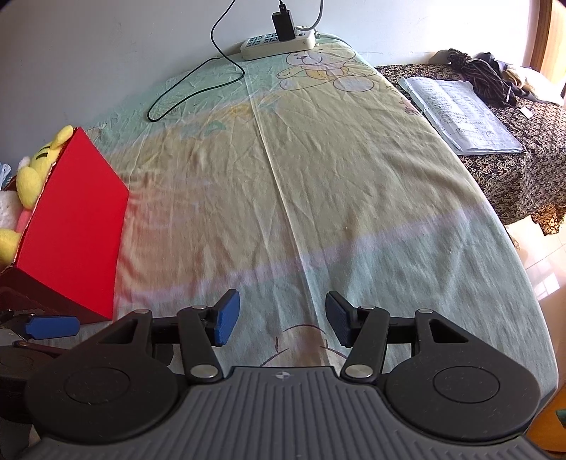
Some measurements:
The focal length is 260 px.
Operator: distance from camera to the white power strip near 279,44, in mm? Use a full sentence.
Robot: Looking through the camera, the white power strip near 279,44 is about 474 mm away.
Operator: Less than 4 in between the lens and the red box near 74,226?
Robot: No
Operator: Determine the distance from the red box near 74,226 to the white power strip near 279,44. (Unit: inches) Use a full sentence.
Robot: The distance from the red box near 74,226 to the white power strip near 279,44 is 20.6 in.
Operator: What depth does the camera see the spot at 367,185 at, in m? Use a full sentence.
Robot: The range from the camera to the spot at 367,185 is 0.259 m.
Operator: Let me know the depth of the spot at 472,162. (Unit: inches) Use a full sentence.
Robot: The spot at 472,162 sits 15.8 in from the camera.
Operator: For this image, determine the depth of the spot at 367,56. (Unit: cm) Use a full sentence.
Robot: From where the picture was taken, the spot at 367,56 is about 61.3 cm away.
